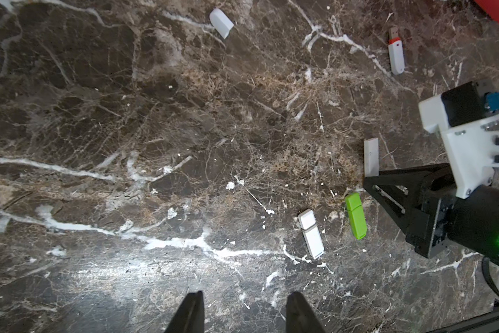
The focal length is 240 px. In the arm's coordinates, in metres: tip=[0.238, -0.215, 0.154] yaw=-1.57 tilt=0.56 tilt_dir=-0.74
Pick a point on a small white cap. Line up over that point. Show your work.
Small white cap: at (221, 22)
Spot straight below the gripper: (185, 218)
Offset right in the picture ~ 0.033 m
Offset up in the picture ~ 0.168 m
Picture right, in the arm's axes = (cos(yaw), sin(yaw)) = (cos(-1.57), sin(-1.57)) = (0.001, -1.000)
Picture up, in the arm's axes = (-sin(yaw), cos(yaw)) = (1.000, 0.001)
Move = offset right * picture right + offset up * picture up = 0.033 * (0.001, -1.000) + 0.168 * (1.000, 0.001) = (0.168, -0.033) m
Target = tip + move = (0.238, -0.215) + (0.168, -0.033) = (0.406, -0.248) m
Length of the move = sqrt(0.168**2 + (-0.033)**2) = 0.171 m
Already lined up (within 0.02 m)? 0.171 >= 0.02, so no
